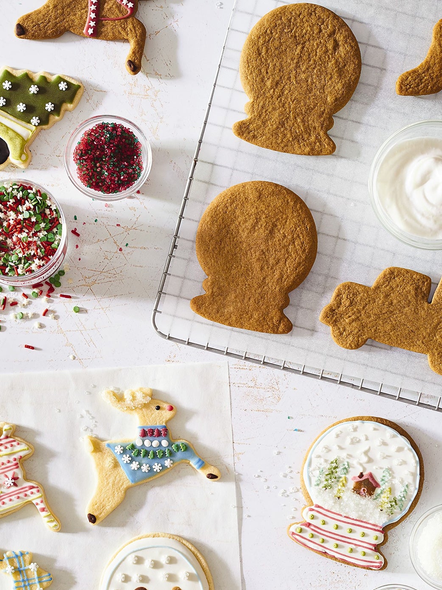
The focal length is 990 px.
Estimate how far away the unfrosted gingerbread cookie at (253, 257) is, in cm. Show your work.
Endpoints: (253, 181), (253, 331)
Physical span ≈ 10.5 cm
Span in the image = 331 - 181 = 150 px
Depth = focal length · physical span / span in the image = 990 · 10.5 / 150 = 69.3 cm
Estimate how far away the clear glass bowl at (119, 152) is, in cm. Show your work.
Endpoints: (64, 158), (151, 158)
Physical span ≈ 6.2 cm
Span in the image = 151 - 64 = 87 px
Depth = focal length · physical span / span in the image = 990 · 6.2 / 87 = 70.6 cm
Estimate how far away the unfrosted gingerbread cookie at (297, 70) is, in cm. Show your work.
Endpoints: (296, 3), (296, 154)
Physical span ≈ 10.5 cm
Span in the image = 154 - 3 = 151 px
Depth = focal length · physical span / span in the image = 990 · 10.5 / 151 = 68.8 cm
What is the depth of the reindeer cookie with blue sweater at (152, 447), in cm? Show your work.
Endpoints: (107, 389), (107, 515)
Physical span ≈ 9.2 cm
Span in the image = 515 - 389 = 126 px
Depth = focal length · physical span / span in the image = 990 · 9.2 / 126 = 72.3 cm
